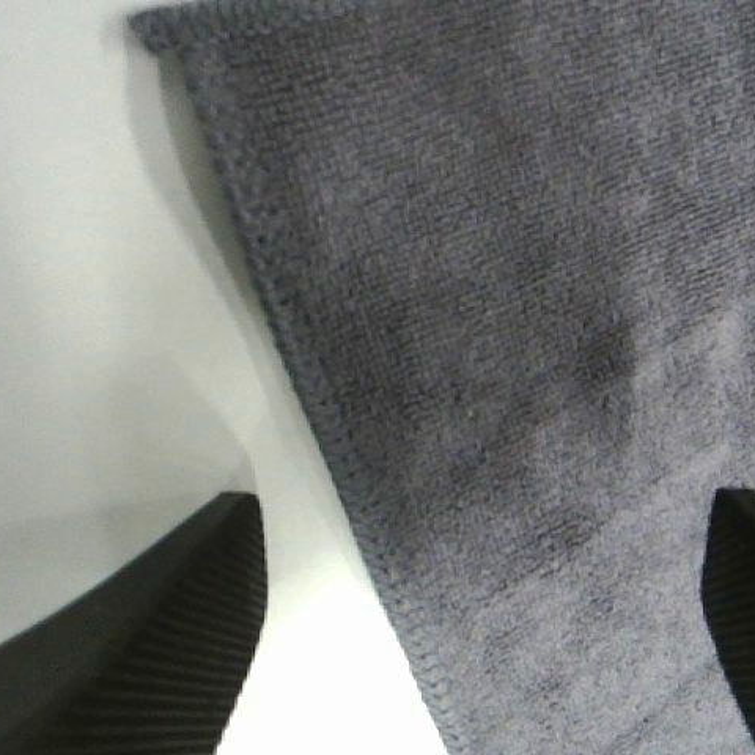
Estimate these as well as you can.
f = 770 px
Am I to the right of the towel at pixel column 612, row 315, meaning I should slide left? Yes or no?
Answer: no
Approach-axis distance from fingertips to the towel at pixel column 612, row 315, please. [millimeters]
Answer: around 35mm
